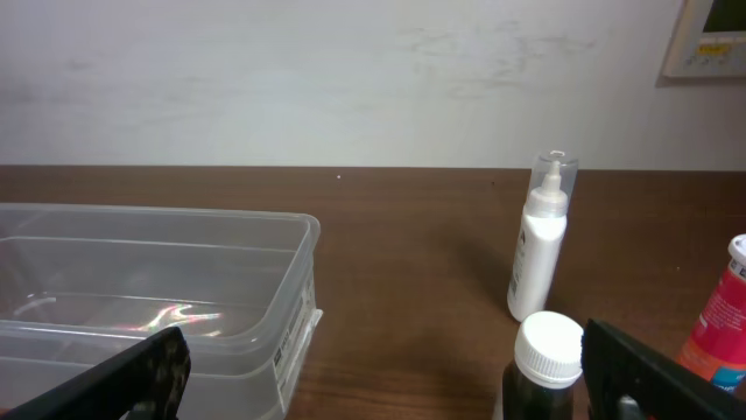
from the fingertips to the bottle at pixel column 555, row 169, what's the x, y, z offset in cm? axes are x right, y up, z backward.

[13.6, 6.3, -18.0]

